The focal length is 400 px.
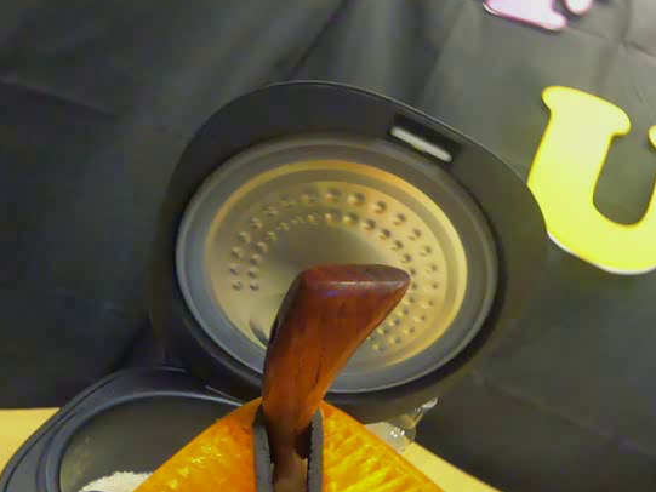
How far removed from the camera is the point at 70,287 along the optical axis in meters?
0.620

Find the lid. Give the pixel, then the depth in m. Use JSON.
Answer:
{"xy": [336, 242], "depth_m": 0.206}

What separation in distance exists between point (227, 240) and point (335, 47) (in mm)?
803

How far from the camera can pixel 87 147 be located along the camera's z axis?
553 millimetres

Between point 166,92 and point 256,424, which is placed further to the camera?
point 166,92

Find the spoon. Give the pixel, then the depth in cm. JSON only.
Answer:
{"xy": [314, 341], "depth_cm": 9.6}

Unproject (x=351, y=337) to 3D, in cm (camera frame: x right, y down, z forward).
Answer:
(0.6, 2.7, 9.8)

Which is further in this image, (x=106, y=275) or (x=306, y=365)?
(x=106, y=275)

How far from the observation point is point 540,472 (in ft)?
1.774

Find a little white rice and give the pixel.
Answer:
(109, 484)

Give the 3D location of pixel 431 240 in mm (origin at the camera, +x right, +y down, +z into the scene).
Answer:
(54, -3, 201)

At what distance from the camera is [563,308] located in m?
0.581

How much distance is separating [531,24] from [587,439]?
0.974m

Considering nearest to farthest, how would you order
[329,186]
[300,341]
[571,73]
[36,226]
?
[300,341]
[329,186]
[36,226]
[571,73]

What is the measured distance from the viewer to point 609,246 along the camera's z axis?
1.779 feet

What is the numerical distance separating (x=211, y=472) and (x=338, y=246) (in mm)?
145

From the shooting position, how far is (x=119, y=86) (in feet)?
1.803

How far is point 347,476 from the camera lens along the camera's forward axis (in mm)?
86

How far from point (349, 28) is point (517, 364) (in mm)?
890

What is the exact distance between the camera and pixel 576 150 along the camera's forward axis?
1.925 ft
